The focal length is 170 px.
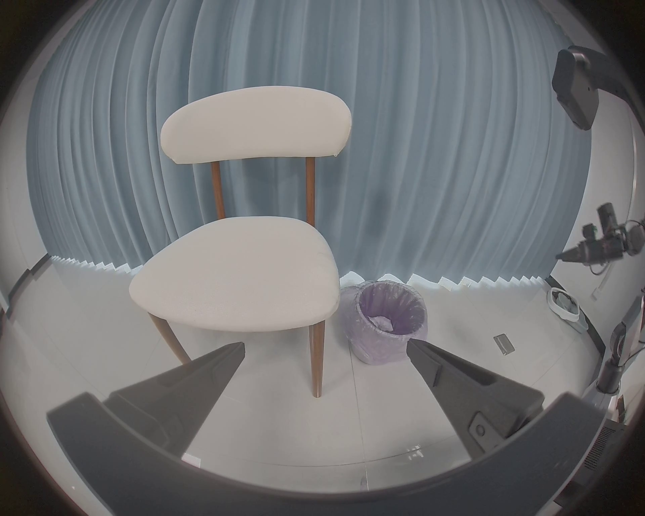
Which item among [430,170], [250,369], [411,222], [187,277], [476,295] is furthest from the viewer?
[476,295]

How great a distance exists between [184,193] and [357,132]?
734 millimetres

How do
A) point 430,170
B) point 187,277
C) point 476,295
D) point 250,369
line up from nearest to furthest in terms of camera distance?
point 187,277
point 250,369
point 430,170
point 476,295

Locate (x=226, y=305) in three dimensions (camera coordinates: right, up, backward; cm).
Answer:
(-13.4, -6.6, -21.8)

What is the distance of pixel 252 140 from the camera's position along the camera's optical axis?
37.1 centimetres

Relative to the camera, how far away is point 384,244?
742mm

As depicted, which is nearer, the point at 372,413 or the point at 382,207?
the point at 372,413

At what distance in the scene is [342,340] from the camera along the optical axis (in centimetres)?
65.2

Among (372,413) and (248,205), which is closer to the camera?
(372,413)

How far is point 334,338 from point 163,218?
925mm

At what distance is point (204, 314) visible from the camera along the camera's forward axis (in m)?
0.204

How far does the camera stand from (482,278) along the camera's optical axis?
3.165 feet

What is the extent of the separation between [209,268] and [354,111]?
0.632 m

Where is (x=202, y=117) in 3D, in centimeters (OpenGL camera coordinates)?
(-29.7, 34.7, -29.7)

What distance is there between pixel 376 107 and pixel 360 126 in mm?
108

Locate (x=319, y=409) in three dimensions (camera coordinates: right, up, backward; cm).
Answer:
(-1.0, -46.0, -42.6)

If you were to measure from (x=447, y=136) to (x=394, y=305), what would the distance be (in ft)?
2.278

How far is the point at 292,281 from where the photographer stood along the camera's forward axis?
26.3 cm

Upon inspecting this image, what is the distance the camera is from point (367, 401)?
0.451m

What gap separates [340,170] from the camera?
1.905 ft

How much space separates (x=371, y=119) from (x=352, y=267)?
2.196 ft

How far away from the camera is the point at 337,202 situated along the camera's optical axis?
64.7 cm
